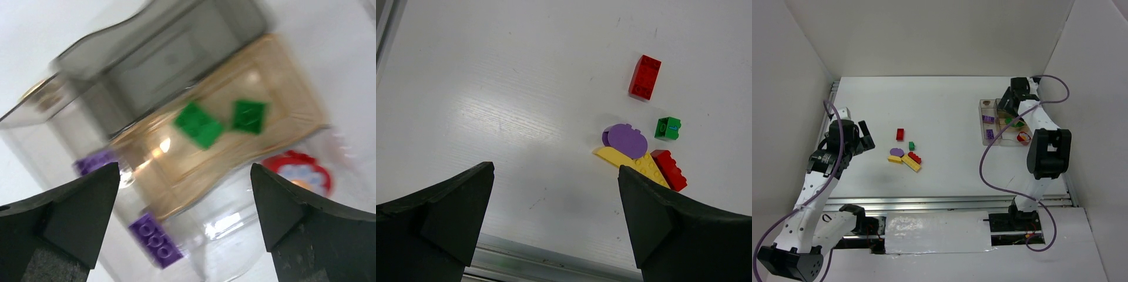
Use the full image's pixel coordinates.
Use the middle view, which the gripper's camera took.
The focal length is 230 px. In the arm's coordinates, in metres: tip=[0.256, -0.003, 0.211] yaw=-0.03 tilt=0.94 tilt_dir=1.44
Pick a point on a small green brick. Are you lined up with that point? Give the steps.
Small green brick: pixel (667, 128)
Going straight down, the gripper lands at: (541, 161)
Gap right in the picture ≈ 0.184 m
Gap up in the picture ≈ 0.050 m
Picture right, in the arm's axes = (cos(yaw), sin(yaw)) = (cos(-0.03), sin(-0.03)) = (1.000, -0.030)
Picture up, in the arm's axes = (-sin(yaw), cos(yaw)) = (0.030, 1.000)
Move = gap right × picture right + gap up × picture up = 0.184 × (1.000, -0.030) + 0.050 × (0.030, 1.000) = (0.185, 0.044) m
Goal = tip + move = (0.256, -0.003) + (0.185, 0.044) = (0.441, 0.041) m
Distance to move = √(0.185² + 0.044²) = 0.190 m
Lined up (within 0.02 m)? 0.190 ≥ 0.02, so no
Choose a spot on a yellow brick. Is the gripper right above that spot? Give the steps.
Yellow brick: pixel (639, 165)
Going straight down, the gripper lands at: (541, 161)
Gap right in the picture ≈ 0.144 m
Gap up in the picture ≈ -0.006 m
Picture right, in the arm's axes = (cos(yaw), sin(yaw)) = (cos(-0.03), sin(-0.03)) = (1.000, -0.030)
Picture up, in the arm's axes = (-sin(yaw), cos(yaw)) = (0.030, 1.000)
Move = gap right × picture right + gap up × picture up = 0.144 × (1.000, -0.030) + (-0.006) × (0.030, 1.000) = (0.144, -0.010) m
Goal = tip + move = (0.256, -0.003) + (0.144, -0.010) = (0.400, -0.013) m
Distance to move = √(0.144² + (-0.010)²) = 0.144 m
Lined up (within 0.02 m)? 0.144 ≥ 0.02, so no
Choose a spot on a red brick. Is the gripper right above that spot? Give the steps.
Red brick: pixel (669, 170)
Going straight down, the gripper lands at: (541, 161)
Gap right in the picture ≈ 0.188 m
Gap up in the picture ≈ -0.012 m
Picture right, in the arm's axes = (cos(yaw), sin(yaw)) = (cos(-0.03), sin(-0.03)) = (1.000, -0.030)
Picture up, in the arm's axes = (-sin(yaw), cos(yaw)) = (0.030, 1.000)
Move = gap right × picture right + gap up × picture up = 0.188 × (1.000, -0.030) + (-0.012) × (0.030, 1.000) = (0.188, -0.018) m
Goal = tip + move = (0.256, -0.003) + (0.188, -0.018) = (0.444, -0.021) m
Distance to move = √(0.188² + (-0.018)²) = 0.189 m
Lined up (within 0.02 m)? 0.189 ≥ 0.02, so no
